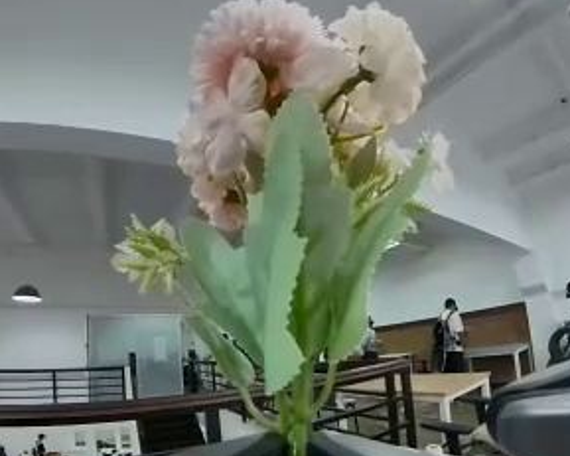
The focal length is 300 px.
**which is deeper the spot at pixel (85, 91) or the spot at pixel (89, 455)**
spot at pixel (89, 455)

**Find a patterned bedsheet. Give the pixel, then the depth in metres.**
Patterned bedsheet not visible.

